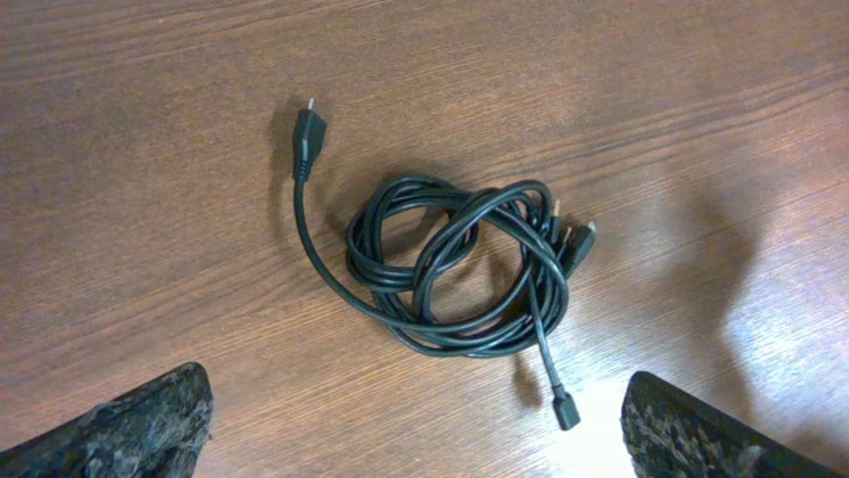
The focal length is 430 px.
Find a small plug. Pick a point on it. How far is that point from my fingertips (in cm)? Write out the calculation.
Where the fingertips would meet: pixel (421, 392), depth ≈ 9.5 cm
Small plug: pixel (311, 126), depth ≈ 26.7 cm
Forward = object depth − fingertip depth = 26.7 − 9.5 = 17.2 cm
Right of the fingertips ≈ -7.0 cm
Down from the fingertips ≈ -10.4 cm
Distance = √(forward² + right² + down²) = √(17.2² + (-7.0)² + (-10.4)²) = 21.3 cm
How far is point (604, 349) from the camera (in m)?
0.311
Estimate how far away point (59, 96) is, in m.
0.256
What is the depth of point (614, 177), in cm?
32.2
